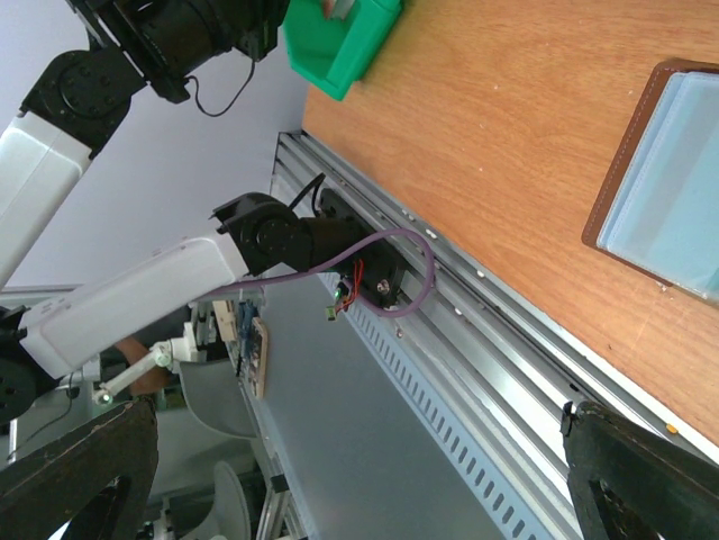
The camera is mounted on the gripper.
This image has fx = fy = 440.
<question>Along the viewing direction, how far away is pixel (248, 324) in m?</question>
<answer>0.875</answer>
<question>Along the viewing direction, how far away is pixel (647, 209) in m?</question>
<answer>0.229</answer>
<question>Along the viewing direction, how far away is pixel (110, 359) in m?</question>
<answer>1.373</answer>
<question>Along the viewing direction, how far away is pixel (355, 323) in m?</question>
<answer>0.524</answer>
